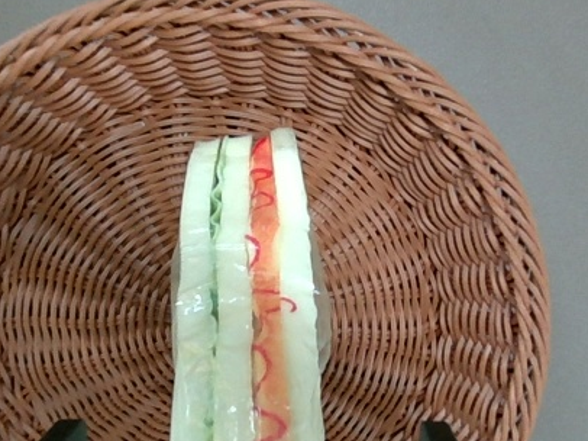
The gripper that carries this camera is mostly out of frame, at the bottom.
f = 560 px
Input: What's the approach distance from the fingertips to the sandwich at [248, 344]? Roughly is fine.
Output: 2 cm
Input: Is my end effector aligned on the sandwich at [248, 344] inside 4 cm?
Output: yes
